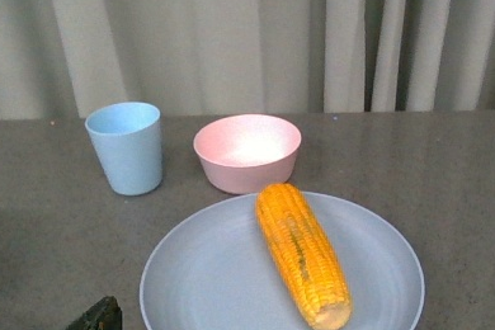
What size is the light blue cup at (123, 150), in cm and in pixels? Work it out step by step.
Actual size ≈ 10.0 cm
Opposite edges: (122, 103), (125, 194)
Size in the image = √((125 - 122)² + (194 - 103)²) = 91 px
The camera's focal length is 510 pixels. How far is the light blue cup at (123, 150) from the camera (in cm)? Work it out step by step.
Distance from the camera = focal length · actual size / size in the image = 510 · 10.0 / 91 = 56.0 cm
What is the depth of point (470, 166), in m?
0.588
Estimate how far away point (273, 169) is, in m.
0.521
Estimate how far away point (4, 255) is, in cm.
46.6
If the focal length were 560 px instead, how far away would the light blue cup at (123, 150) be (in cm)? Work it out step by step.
Distance from the camera = focal length · actual size / size in the image = 560 · 10.0 / 91 = 61.5 cm
